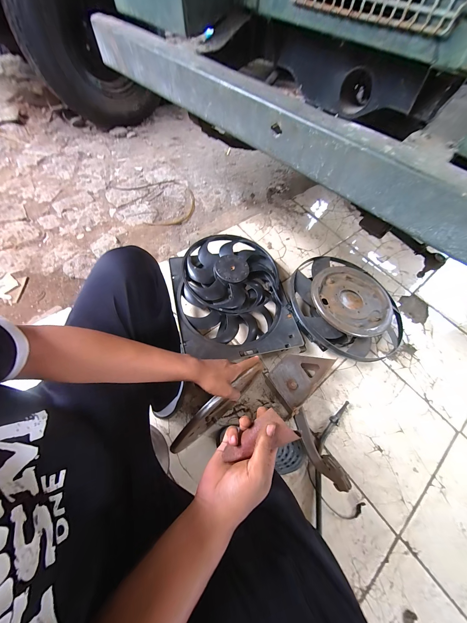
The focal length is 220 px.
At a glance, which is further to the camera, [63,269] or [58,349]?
[63,269]

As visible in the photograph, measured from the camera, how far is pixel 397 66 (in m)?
0.488

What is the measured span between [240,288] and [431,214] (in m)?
0.550

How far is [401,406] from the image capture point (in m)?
0.744

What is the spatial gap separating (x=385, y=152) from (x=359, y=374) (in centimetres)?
68.2

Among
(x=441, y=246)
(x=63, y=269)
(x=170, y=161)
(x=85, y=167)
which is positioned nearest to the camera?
(x=441, y=246)

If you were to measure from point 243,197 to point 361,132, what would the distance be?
80.7 cm

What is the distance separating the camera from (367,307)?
0.787 meters

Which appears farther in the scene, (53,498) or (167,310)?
(167,310)

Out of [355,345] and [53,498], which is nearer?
[53,498]

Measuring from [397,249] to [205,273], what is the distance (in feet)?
3.109

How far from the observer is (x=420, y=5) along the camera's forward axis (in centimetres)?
40.3

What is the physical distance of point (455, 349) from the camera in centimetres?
84.5

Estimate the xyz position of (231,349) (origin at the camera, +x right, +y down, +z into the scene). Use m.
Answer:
(-0.005, 0.128, 0.740)

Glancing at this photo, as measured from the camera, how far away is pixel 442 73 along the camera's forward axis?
451mm

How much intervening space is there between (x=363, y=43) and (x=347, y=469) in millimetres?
1087

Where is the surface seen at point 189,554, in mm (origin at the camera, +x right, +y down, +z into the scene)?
(-50, 271, 242)

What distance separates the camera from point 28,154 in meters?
1.120

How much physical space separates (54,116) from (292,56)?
1.422m

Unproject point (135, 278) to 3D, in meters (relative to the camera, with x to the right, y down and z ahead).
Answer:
(-0.193, -0.065, 0.425)

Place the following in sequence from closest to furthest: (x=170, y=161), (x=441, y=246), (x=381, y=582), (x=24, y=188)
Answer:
(x=441, y=246) < (x=381, y=582) < (x=24, y=188) < (x=170, y=161)

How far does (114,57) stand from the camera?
2.227 feet

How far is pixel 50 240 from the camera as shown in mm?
912
